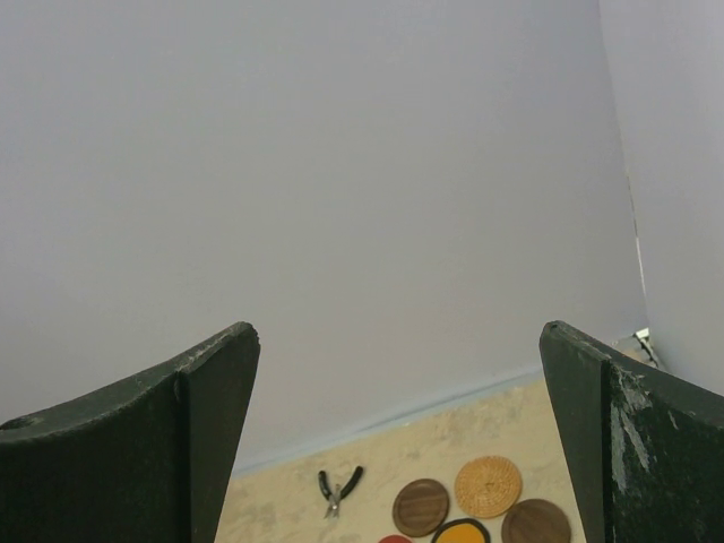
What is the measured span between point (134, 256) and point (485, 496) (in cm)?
61.9

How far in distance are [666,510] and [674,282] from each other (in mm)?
652

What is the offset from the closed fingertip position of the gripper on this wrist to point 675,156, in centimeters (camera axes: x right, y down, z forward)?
(32.6, -14.1, 35.1)

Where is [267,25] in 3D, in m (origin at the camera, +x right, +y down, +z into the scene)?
(-0.111, -0.292, 0.596)

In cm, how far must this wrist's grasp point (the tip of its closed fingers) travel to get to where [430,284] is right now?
61.7

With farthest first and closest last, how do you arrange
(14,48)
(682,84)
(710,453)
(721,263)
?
(14,48)
(721,263)
(682,84)
(710,453)

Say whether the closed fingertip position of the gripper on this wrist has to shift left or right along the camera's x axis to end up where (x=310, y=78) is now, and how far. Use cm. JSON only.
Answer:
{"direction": "left", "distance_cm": 7.4}

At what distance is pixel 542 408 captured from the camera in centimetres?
76.6

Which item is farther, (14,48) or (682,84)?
(14,48)

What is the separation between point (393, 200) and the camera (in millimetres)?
692

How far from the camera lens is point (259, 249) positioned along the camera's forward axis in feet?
2.405

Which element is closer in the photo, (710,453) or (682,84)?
(710,453)

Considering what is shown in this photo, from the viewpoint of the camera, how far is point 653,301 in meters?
0.728

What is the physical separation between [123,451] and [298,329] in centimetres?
72.8

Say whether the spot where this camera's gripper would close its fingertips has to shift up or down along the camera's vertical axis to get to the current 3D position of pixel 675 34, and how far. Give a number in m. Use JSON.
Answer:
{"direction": "up", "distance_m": 0.236}

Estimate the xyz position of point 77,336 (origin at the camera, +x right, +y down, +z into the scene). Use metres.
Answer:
(-0.451, 0.104, 0.817)

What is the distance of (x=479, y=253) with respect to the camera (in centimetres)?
73.1

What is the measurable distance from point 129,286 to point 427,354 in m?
0.478

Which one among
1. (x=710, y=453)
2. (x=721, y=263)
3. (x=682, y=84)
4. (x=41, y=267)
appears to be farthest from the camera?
(x=41, y=267)

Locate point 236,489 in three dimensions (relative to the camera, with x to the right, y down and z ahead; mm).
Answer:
(-230, 404, 922)

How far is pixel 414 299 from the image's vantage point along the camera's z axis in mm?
771

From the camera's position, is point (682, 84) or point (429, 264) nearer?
point (682, 84)

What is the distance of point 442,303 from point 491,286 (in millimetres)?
81

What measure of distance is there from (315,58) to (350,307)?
0.362 metres

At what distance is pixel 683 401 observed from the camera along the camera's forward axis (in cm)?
8.0

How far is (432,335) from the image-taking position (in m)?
0.808

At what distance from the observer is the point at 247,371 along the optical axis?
5.62 inches
